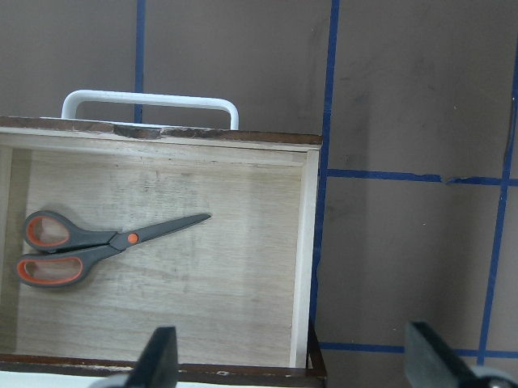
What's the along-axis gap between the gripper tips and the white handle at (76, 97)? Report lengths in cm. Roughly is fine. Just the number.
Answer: 20
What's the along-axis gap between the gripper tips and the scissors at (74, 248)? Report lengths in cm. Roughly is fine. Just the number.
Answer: 21
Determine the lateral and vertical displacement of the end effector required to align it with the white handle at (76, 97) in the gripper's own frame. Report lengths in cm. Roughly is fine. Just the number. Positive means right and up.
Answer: (-18, 13)
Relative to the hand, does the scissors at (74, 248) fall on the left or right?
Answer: left
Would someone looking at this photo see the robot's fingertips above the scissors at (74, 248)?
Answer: no
